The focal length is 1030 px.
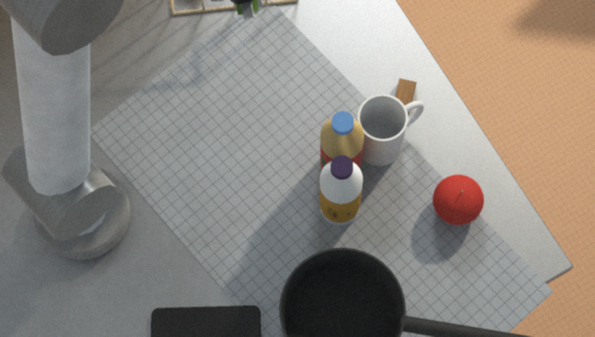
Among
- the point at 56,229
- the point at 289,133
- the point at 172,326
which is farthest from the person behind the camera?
the point at 289,133

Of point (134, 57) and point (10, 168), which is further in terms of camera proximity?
point (134, 57)

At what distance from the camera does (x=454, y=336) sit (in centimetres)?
135.8

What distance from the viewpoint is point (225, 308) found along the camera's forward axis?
1474 millimetres

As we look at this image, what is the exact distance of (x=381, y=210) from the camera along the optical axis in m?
1.523

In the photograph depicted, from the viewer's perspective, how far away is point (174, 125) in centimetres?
157.3

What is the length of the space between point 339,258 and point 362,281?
64 millimetres

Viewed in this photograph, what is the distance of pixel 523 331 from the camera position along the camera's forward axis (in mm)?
2346

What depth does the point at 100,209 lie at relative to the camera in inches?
55.15

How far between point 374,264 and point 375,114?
0.236 meters

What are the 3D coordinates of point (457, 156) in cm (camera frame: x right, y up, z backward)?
(24.0, 1.8, -154.8)

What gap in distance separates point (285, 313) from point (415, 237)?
22.2 centimetres

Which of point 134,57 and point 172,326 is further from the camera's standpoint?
point 134,57

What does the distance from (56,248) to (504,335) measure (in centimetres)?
63.9

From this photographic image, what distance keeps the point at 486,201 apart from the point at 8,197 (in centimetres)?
71.1

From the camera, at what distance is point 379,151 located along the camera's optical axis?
1.483m

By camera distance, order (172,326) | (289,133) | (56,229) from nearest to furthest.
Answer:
(56,229) < (172,326) < (289,133)

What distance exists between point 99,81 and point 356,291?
1.686 feet

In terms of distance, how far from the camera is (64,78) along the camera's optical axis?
1.105m

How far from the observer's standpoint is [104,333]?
58.10 inches

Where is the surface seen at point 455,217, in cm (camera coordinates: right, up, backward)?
(22.4, -7.0, -146.5)

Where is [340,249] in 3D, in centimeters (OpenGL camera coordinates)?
(5.9, -11.0, -140.8)

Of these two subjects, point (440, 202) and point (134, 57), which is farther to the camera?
point (134, 57)
